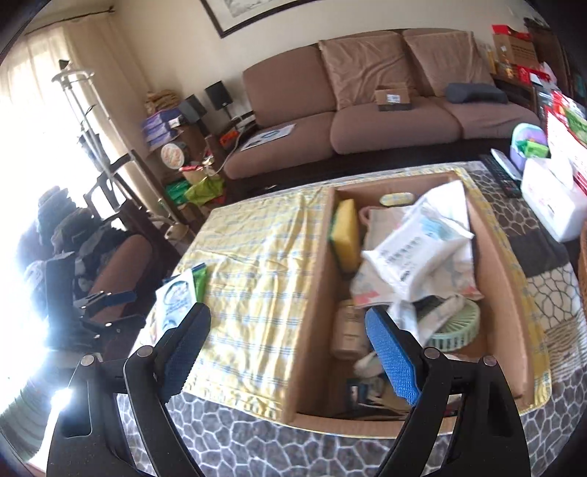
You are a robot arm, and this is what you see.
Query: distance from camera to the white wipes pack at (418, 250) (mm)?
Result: 242 mm from the camera.
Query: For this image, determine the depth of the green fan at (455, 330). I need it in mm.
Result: The green fan at (455, 330) sits about 169 mm away.
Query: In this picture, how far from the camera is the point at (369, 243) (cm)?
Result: Around 31.4 cm.
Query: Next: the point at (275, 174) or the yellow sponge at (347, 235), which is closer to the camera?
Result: The nearer one is the yellow sponge at (347, 235).
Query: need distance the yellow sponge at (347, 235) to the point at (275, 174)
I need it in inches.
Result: Somewhere around 36.8 in.
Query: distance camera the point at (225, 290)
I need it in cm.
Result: I'd estimate 43.4 cm.
